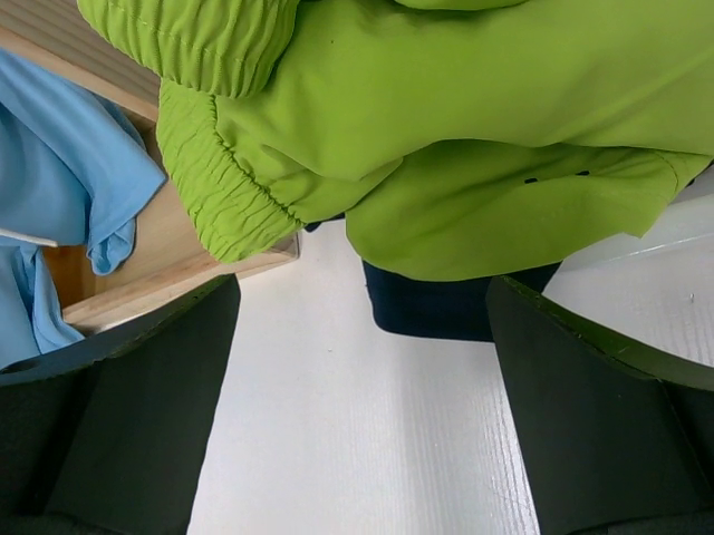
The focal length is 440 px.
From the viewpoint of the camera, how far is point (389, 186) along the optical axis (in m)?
0.190

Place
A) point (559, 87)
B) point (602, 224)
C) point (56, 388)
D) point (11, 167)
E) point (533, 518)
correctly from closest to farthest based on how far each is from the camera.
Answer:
point (56, 388) → point (559, 87) → point (602, 224) → point (533, 518) → point (11, 167)

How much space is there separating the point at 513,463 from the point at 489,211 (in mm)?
178

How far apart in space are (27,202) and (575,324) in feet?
2.024

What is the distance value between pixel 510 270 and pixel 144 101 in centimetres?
28.5

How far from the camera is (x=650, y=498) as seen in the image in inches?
2.70

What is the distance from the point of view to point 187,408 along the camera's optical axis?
0.368ft

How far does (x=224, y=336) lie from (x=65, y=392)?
2.71 inches

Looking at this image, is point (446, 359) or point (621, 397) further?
point (446, 359)

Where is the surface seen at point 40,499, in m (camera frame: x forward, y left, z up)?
(0.064, 0.048, -0.033)

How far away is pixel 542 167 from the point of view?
19.8 cm

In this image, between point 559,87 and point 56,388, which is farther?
point 559,87

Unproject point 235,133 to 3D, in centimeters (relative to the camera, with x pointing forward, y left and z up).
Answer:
(18.1, 5.3, 5.8)

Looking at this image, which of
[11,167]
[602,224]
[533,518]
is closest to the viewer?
[602,224]

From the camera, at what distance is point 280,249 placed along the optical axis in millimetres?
397

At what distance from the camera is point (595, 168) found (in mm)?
193

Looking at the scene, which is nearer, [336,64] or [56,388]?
[56,388]

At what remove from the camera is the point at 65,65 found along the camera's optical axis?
0.892 ft

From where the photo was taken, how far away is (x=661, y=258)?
0.270 m

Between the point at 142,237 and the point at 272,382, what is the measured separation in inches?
10.78

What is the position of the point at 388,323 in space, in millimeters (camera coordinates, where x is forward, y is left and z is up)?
(238, -13, -27)

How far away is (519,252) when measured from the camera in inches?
7.59

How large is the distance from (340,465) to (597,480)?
0.287m
